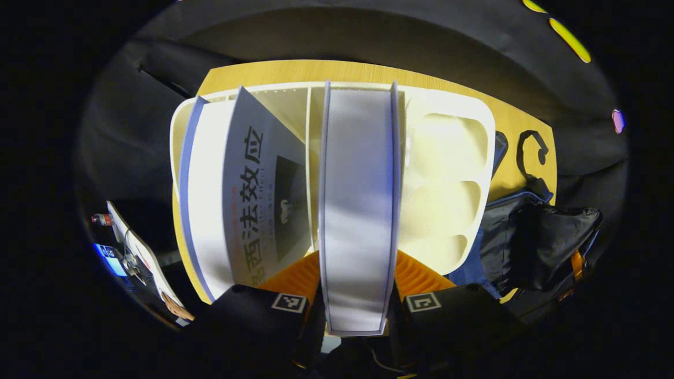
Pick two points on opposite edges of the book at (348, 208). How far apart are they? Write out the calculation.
True size ~ 4.1 cm
Opposite edges: (318, 207), (399, 210)
Apparent size = sqrt((399 - 318)**2 + (210 - 207)**2) = 81 px
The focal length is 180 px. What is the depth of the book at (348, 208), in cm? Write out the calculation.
Depth = focal length * true size / apparent size = 180 * 4.1 / 81 = 9.1 cm
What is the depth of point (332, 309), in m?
0.083
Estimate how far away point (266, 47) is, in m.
0.256
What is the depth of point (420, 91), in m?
0.121
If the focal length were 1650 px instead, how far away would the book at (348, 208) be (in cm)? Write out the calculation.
Depth = focal length * true size / apparent size = 1650 * 4.1 / 81 = 83.5 cm
